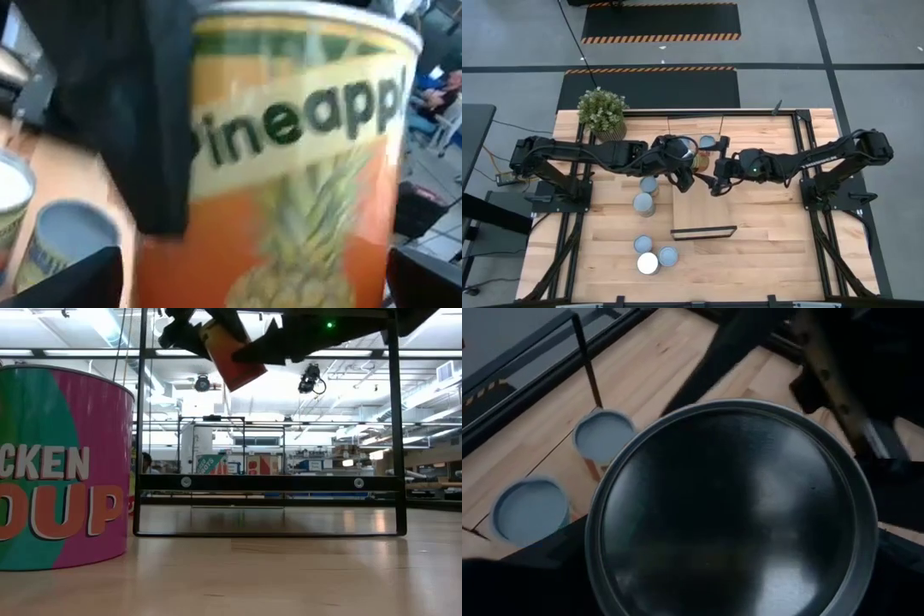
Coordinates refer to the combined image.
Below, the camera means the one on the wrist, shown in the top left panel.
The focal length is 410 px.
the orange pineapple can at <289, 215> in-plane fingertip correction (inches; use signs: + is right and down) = [+0, -1]
